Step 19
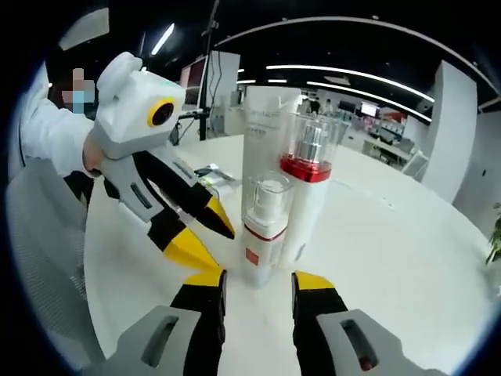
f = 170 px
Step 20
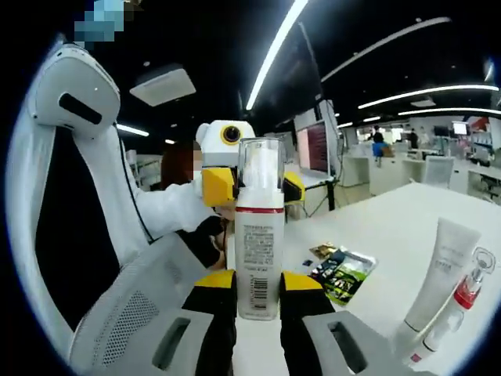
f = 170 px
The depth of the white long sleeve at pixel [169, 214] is 26.0 centimeters.
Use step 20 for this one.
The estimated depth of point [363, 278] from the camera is 26.2 centimeters.
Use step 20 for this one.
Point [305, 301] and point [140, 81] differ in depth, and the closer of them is point [305, 301].
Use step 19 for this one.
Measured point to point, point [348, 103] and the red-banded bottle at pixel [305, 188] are 564.3 centimeters apart.
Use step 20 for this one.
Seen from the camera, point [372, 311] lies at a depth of 17.8 centimeters.
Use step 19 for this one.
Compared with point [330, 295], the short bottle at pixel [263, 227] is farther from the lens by 4.2 centimeters.
